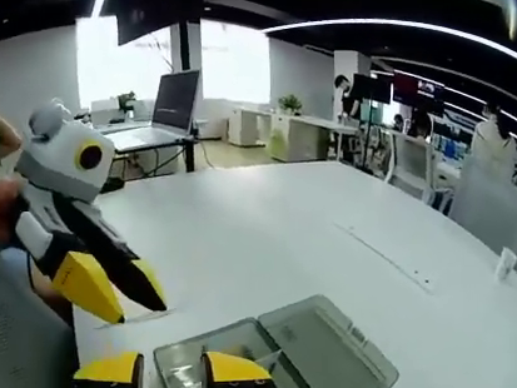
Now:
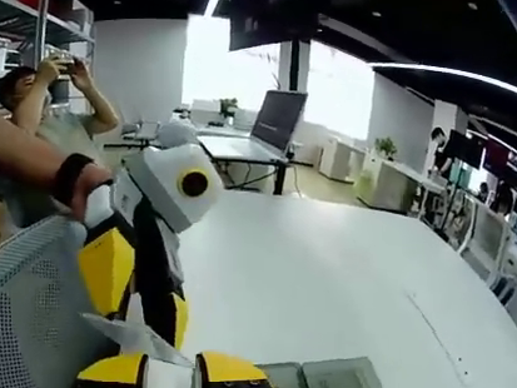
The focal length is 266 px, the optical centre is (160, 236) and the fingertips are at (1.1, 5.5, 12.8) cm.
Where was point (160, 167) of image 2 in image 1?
[53, 158]
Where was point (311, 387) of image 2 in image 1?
[274, 337]
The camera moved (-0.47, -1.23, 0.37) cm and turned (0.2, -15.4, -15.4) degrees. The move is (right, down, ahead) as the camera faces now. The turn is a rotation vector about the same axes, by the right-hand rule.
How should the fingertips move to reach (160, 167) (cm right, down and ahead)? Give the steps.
In image 1: (53, 158)
Lens distortion: too large to triangulate
Estimated depth ≈ 21.3 cm
Right of the camera ≈ 0.0 cm
Down from the camera ≈ -5.7 cm
From the fingertips = (right, down, depth) - fingertips = (0.0, -5.7, 21.3) - (1.1, 5.5, 12.8) = (-1.1, -11.2, 8.5) cm
Between the fingers? no
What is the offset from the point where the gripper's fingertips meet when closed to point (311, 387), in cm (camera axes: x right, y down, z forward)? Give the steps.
In image 1: (274, 337)
Lens distortion: too large to triangulate
Estimated depth ≈ 20.5 cm
Right of the camera ≈ 15.2 cm
Down from the camera ≈ 15.3 cm
From the fingertips = (right, down, depth) - fingertips = (15.2, 15.3, 20.5) - (1.1, 5.5, 12.8) = (14.1, 9.8, 7.7) cm
Between the fingers? no
